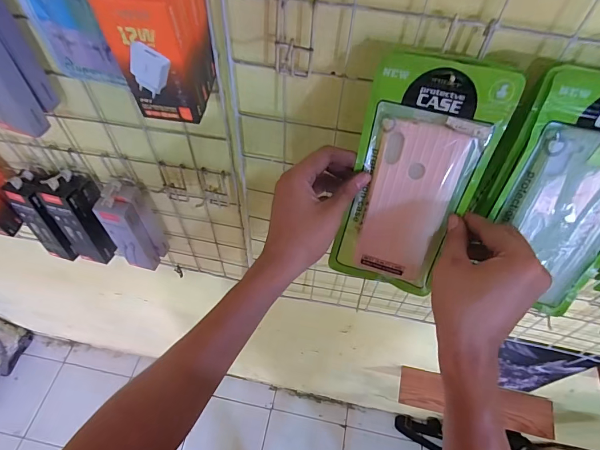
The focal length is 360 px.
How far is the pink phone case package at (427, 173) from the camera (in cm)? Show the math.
Edges: (466, 57), (396, 288)
Real size ≈ 22.5 cm
Apparent size = √((466 − 396)² + (288 − 57)²) = 241 px
Depth = focal length × real size / apparent size = 360 × 22.5 / 241 = 33.6 cm
